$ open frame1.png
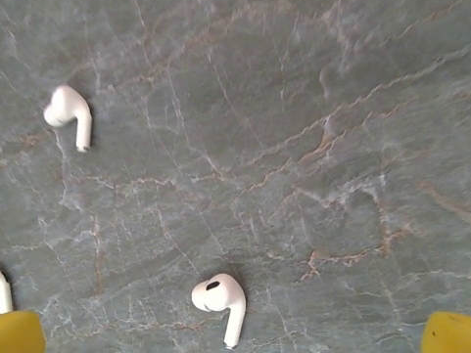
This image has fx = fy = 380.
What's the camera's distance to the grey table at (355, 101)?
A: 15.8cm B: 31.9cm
A
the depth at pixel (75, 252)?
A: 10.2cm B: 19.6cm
B
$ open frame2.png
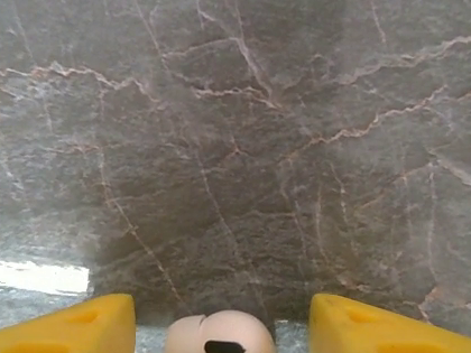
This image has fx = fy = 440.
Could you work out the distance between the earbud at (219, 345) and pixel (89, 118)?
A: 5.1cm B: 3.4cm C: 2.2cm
A
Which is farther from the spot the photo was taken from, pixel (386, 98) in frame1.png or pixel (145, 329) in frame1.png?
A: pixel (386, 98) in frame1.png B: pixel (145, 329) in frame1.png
B
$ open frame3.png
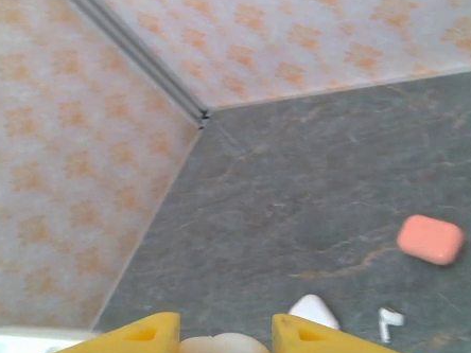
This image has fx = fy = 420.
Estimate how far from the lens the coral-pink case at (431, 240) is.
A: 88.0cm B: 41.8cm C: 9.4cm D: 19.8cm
B
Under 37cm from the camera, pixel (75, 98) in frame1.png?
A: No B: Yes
B
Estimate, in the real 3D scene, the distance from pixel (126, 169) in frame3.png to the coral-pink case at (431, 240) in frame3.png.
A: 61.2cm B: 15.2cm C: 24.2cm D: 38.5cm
A
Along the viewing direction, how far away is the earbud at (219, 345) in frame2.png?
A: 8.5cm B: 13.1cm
A
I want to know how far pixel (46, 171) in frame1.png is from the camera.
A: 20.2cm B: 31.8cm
A
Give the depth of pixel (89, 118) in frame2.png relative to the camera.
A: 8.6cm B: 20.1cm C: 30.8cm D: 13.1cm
A
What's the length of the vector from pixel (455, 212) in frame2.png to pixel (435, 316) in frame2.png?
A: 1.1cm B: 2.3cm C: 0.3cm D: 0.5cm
B
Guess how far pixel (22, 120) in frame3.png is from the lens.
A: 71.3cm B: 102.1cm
A
